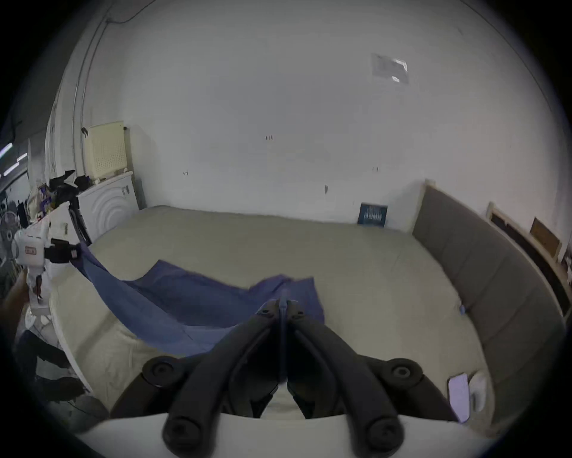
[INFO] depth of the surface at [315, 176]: 92.0 centimeters.
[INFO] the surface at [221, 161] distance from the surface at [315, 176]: 59.8 centimeters.
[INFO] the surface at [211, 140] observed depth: 92.1 centimeters.
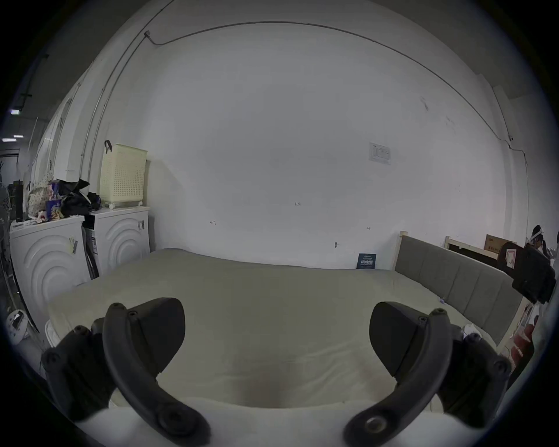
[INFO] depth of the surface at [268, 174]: 118.9 centimeters.
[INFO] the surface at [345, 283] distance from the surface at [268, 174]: 92.9 centimeters.
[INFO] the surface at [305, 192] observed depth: 120.2 centimeters.
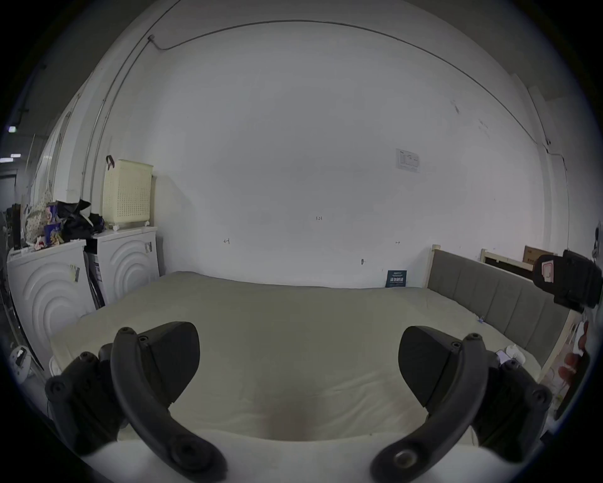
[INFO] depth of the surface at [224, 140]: 110.5 centimeters.
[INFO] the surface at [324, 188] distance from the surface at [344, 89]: 87.2 centimeters.
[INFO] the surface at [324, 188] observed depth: 116.1 centimeters.
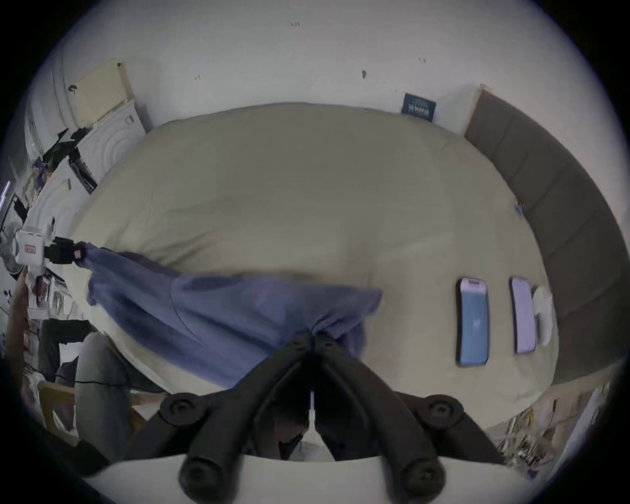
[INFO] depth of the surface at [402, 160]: 43.3 centimeters.
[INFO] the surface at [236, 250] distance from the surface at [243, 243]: 1.7 centimeters.
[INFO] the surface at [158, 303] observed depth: 20.3 centimeters.
